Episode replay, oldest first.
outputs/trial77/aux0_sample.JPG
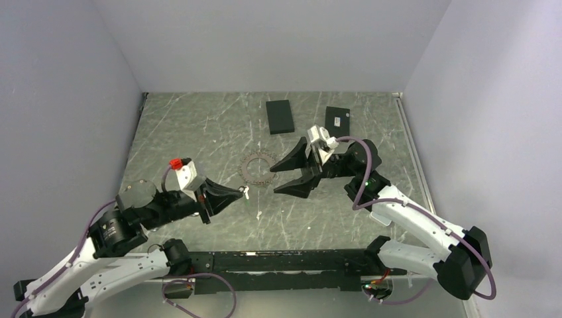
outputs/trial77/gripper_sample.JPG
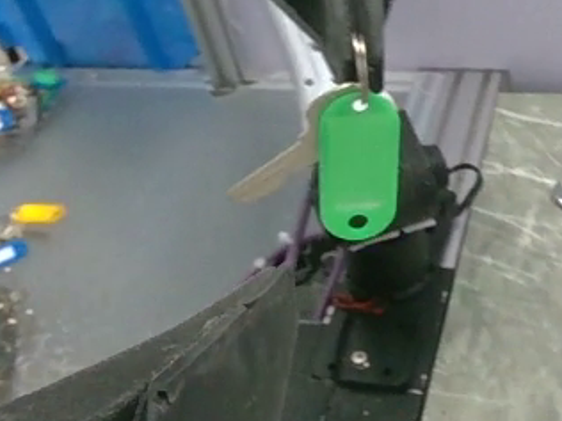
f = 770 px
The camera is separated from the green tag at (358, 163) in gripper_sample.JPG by 0.213 m.
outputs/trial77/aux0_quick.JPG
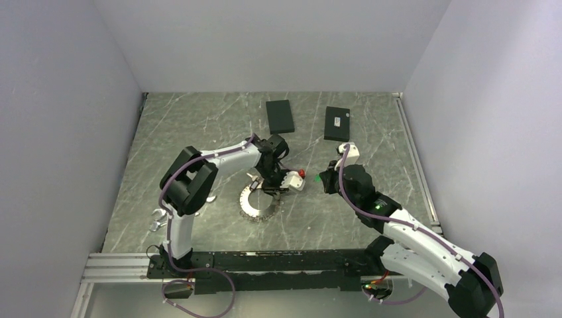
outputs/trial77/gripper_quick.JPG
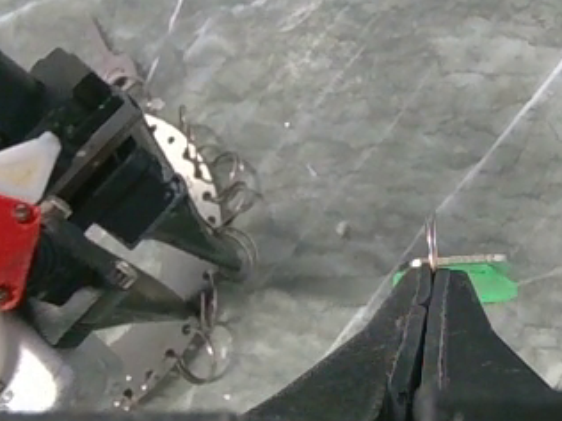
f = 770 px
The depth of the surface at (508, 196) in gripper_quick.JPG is 0.285 m.
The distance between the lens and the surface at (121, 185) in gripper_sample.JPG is 0.783 m.
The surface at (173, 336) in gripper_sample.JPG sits 0.115 m from the camera.
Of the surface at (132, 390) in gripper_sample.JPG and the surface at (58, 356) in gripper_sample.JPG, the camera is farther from the surface at (58, 356) in gripper_sample.JPG.
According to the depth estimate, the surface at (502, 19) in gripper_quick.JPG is 0.302 m from the camera.
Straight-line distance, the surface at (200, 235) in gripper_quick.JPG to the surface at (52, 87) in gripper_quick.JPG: 0.073 m.
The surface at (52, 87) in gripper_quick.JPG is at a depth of 0.230 m.
